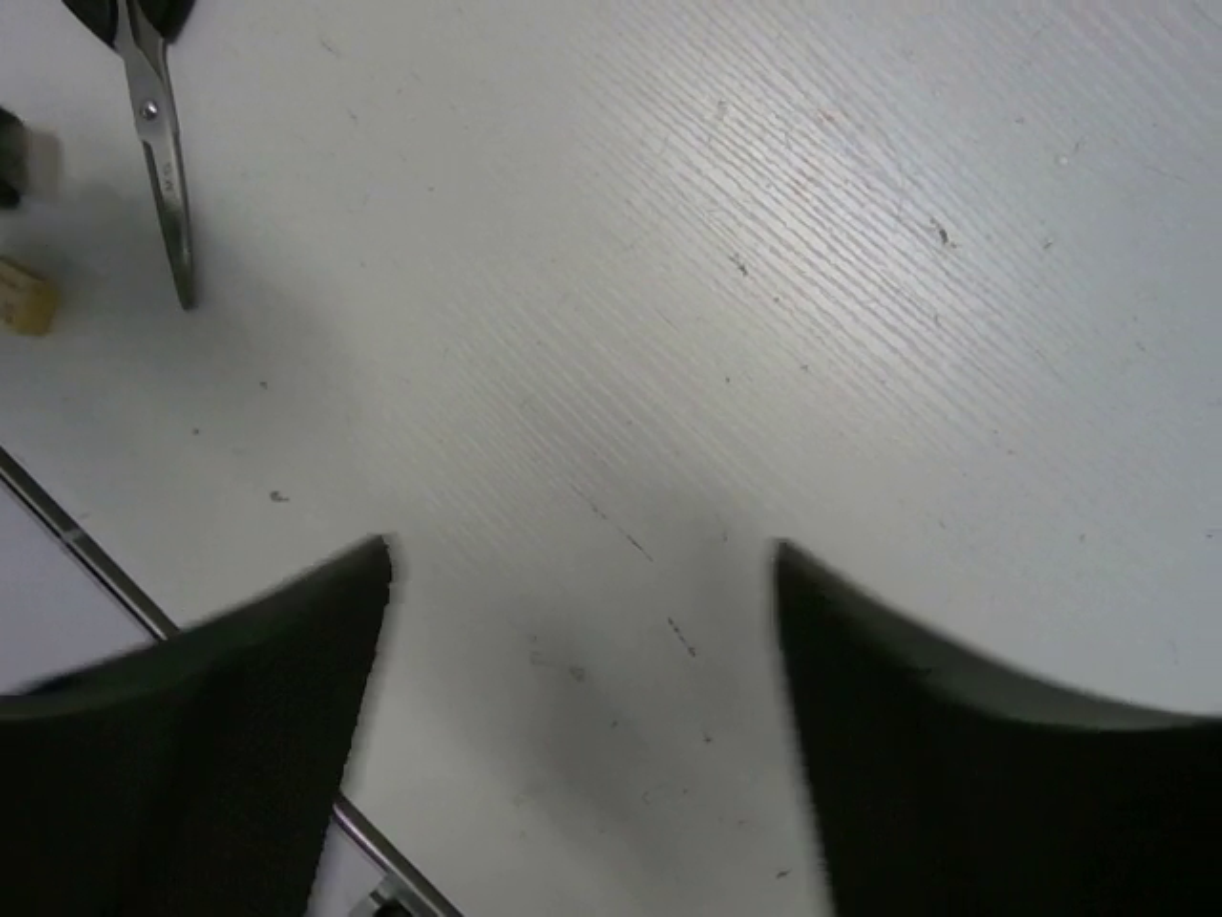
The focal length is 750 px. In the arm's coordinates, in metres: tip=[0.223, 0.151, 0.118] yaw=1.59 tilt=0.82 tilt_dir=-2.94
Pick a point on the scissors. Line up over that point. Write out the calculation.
Scissors: pixel (163, 172)
Spot straight below the gripper: (653, 491)
Offset right in the image ≈ -0.181 m
Offset up in the image ≈ 0.112 m
Image right, in the arm's axes = (cos(yaw), sin(yaw)) = (cos(1.59), sin(1.59)) = (-0.019, 1.000)
Image up, in the arm's axes = (-sin(yaw), cos(yaw)) = (-1.000, -0.019)
Move = offset right × image right + offset up × image up = -0.181 × (-0.019, 1.000) + 0.112 × (-1.000, -0.019) = (-0.109, -0.183) m
Target = tip + move = (0.223, 0.151) + (-0.109, -0.183) = (0.114, -0.032) m
Length of the move = √((-0.109)² + (-0.183)²) = 0.213 m
Lined up before moving (within 0.02 m)? 0.213 ≥ 0.02, so no
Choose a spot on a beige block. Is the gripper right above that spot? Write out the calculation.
Beige block: pixel (23, 297)
Spot straight below the gripper: (653, 491)
Offset right in the image ≈ -0.237 m
Offset up in the image ≈ 0.068 m
Image right, in the arm's axes = (cos(yaw), sin(yaw)) = (cos(1.59), sin(1.59)) = (-0.019, 1.000)
Image up, in the arm's axes = (-sin(yaw), cos(yaw)) = (-1.000, -0.019)
Move = offset right × image right + offset up × image up = -0.237 × (-0.019, 1.000) + 0.068 × (-1.000, -0.019) = (-0.063, -0.238) m
Target = tip + move = (0.223, 0.151) + (-0.063, -0.238) = (0.160, -0.087) m
Length of the move = √((-0.063)² + (-0.238)²) = 0.246 m
Lined up (within 0.02 m)? 0.246 ≥ 0.02, so no
